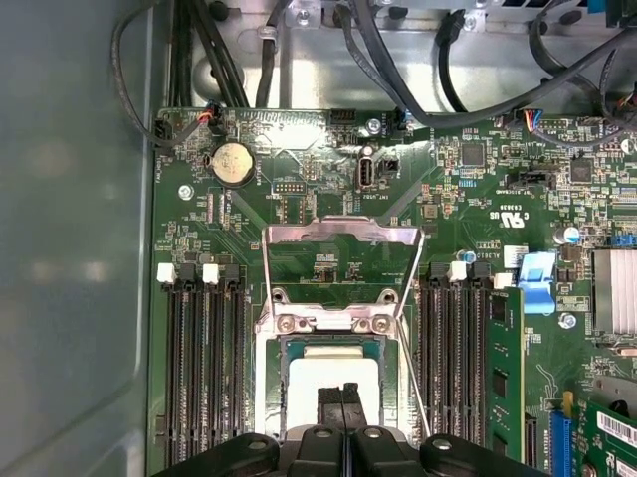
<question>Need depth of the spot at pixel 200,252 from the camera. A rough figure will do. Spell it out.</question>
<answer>One hundred ninety-seven millimetres</answer>
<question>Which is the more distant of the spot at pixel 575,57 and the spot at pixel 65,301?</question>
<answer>The spot at pixel 575,57</answer>
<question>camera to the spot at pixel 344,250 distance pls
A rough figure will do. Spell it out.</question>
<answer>One hundred ninety-nine millimetres</answer>
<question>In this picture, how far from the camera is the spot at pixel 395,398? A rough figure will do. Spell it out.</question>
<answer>One hundred ninety-four millimetres</answer>
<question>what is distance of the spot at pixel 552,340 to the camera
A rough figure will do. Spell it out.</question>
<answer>Two hundred millimetres</answer>
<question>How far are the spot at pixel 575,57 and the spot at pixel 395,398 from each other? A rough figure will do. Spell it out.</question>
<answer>Two hundred sixteen millimetres</answer>
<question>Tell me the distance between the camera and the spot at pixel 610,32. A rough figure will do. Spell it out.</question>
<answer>Two hundred twenty-four millimetres</answer>
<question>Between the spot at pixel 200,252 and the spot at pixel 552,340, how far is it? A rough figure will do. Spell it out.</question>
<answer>One hundred eighty-four millimetres</answer>
